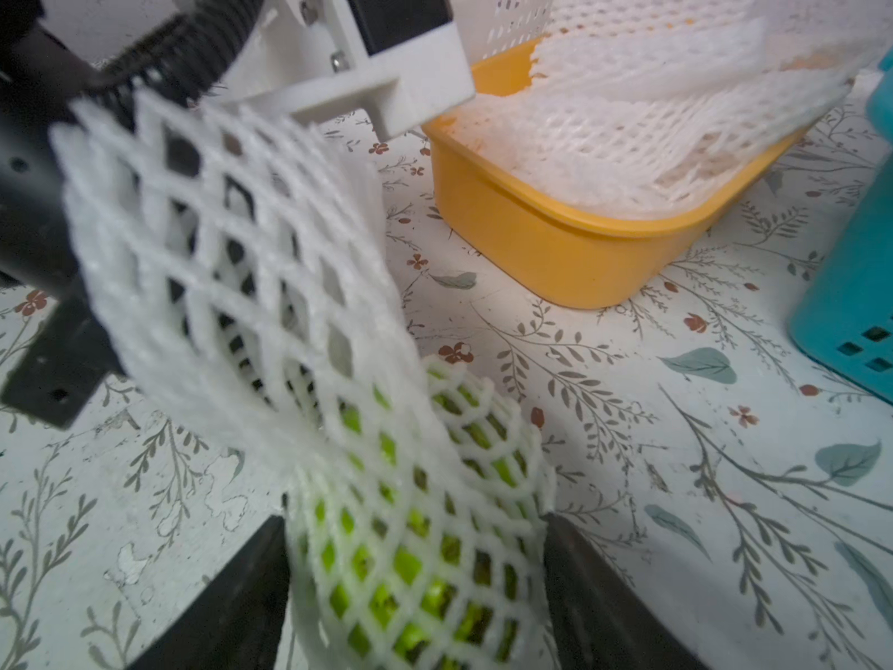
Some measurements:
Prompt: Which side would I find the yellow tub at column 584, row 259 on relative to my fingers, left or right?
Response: right

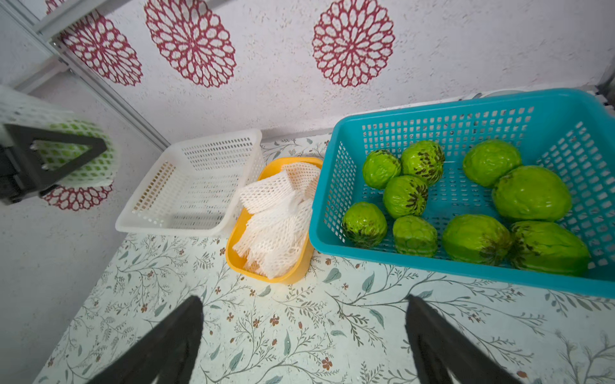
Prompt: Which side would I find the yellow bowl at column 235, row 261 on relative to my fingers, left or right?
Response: left

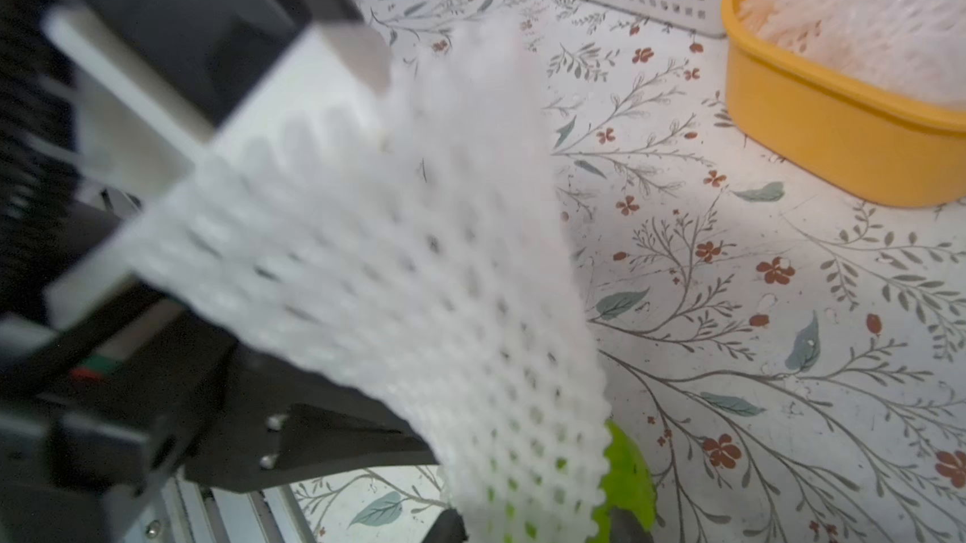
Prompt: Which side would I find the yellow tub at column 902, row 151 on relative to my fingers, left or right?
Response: right

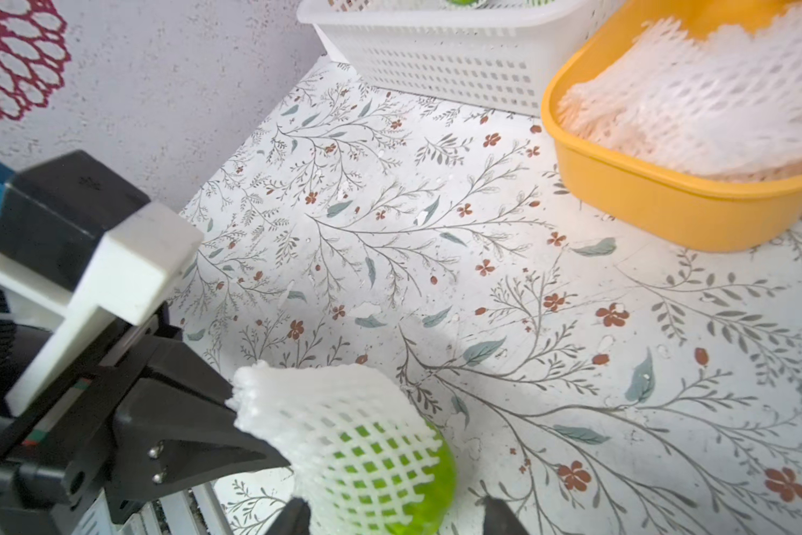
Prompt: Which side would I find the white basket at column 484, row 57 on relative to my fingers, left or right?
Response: right

